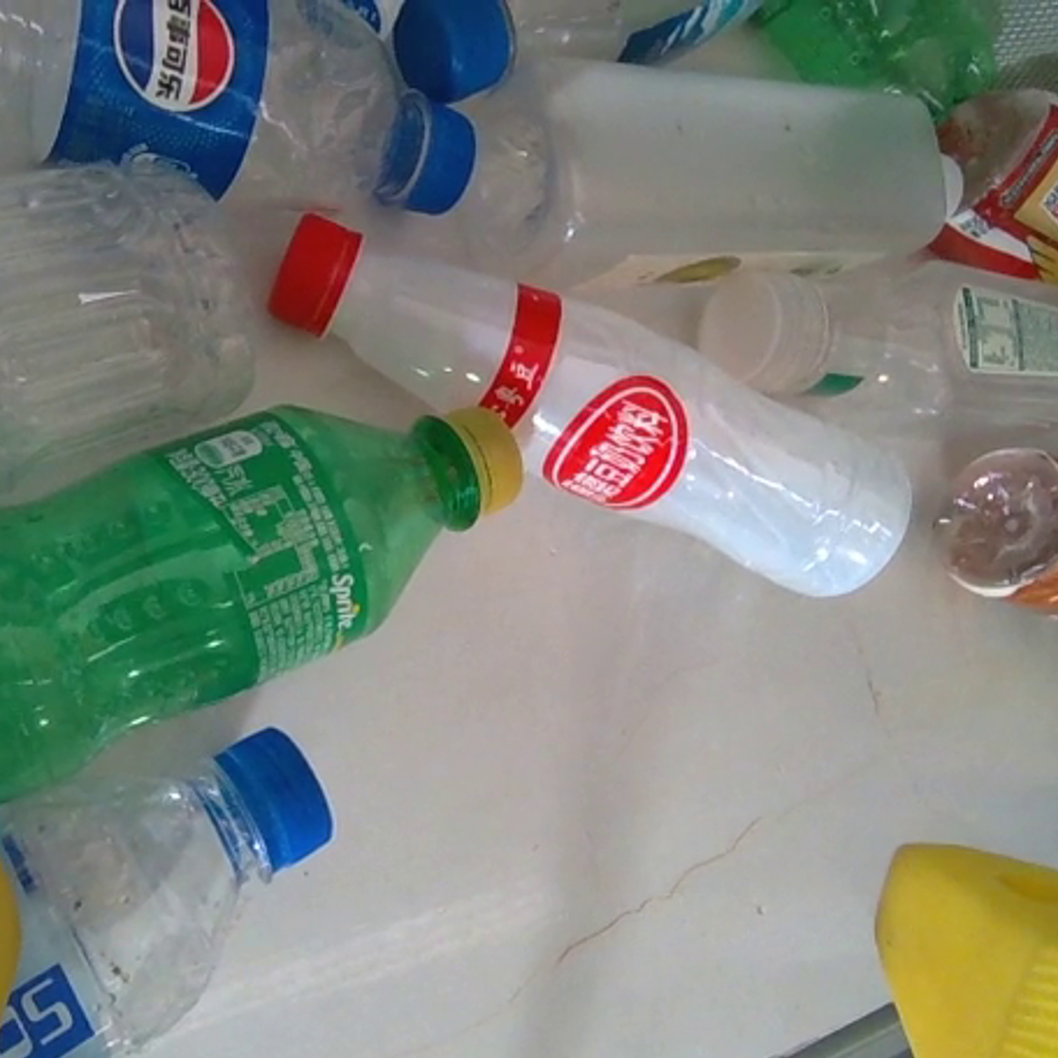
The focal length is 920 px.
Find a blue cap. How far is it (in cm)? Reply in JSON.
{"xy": [281, 799], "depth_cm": 20.7}
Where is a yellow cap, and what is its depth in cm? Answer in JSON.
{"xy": [495, 460], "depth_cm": 23.9}
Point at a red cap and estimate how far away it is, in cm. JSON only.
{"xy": [314, 274], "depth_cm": 24.2}
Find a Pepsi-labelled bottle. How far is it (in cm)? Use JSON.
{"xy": [221, 70], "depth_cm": 20.4}
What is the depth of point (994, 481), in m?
0.355
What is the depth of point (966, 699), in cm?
38.8
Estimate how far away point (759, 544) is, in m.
0.279
